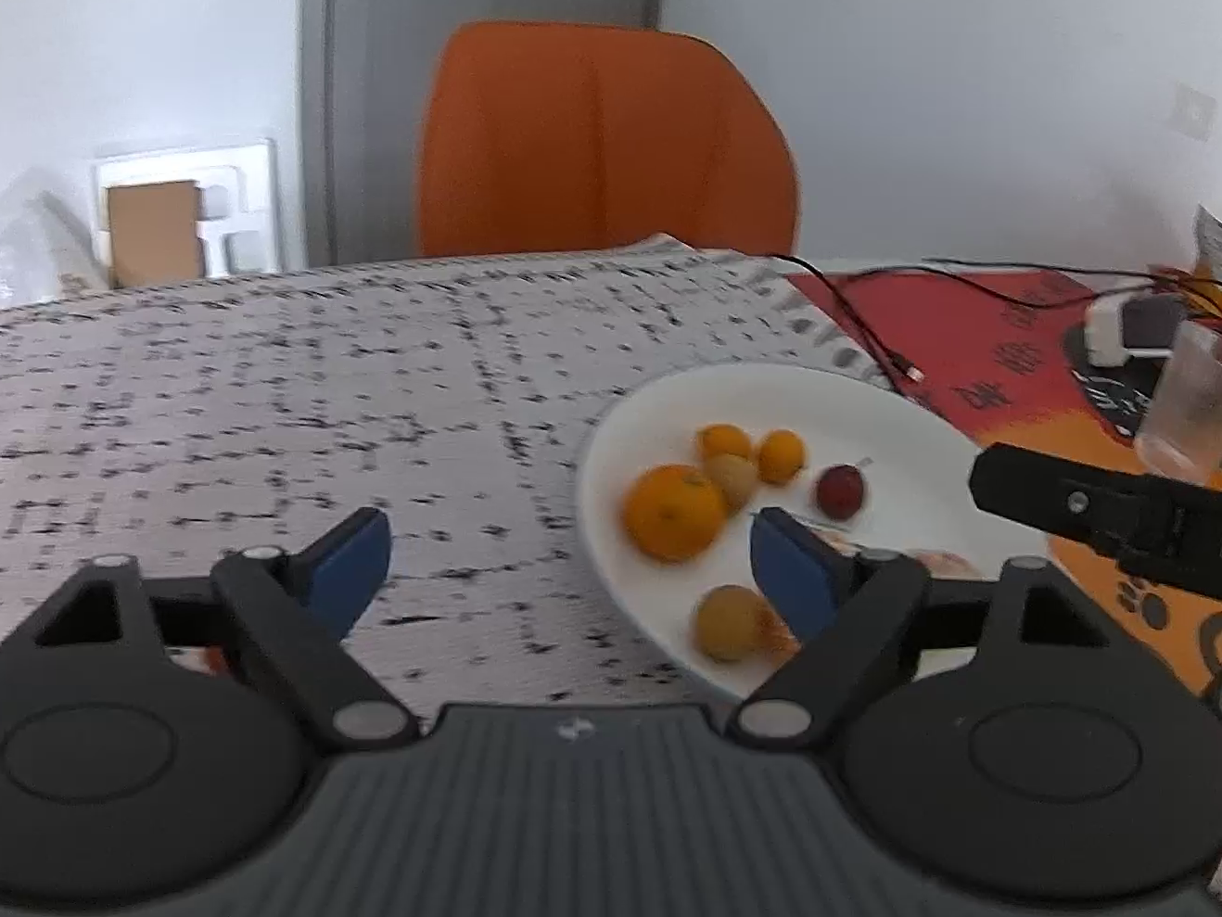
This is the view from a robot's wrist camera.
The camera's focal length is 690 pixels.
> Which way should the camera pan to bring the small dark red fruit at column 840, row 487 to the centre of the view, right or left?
Right
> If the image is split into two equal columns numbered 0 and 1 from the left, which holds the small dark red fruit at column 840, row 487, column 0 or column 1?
Column 1
